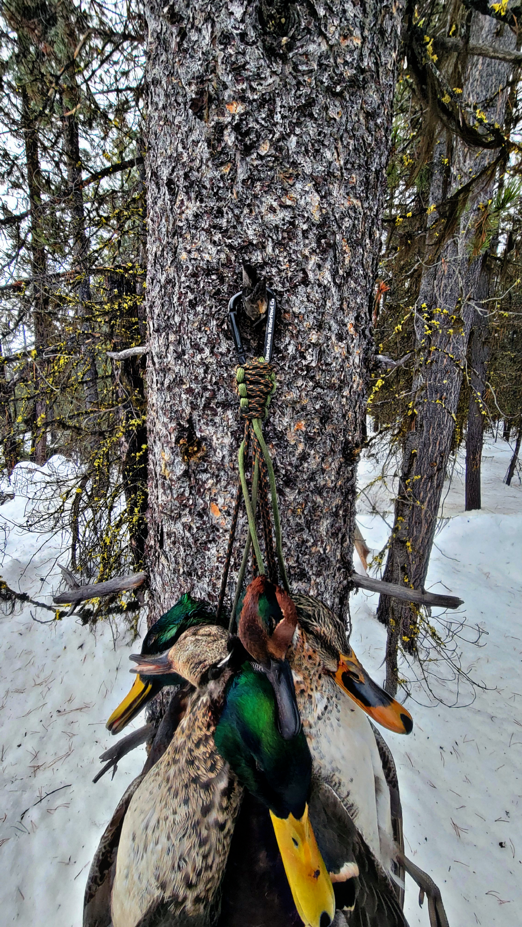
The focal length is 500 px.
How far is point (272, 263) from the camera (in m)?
0.399
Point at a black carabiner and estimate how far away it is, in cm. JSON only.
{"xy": [267, 330], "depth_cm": 38.0}
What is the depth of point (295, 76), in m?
0.383
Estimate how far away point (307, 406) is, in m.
0.425
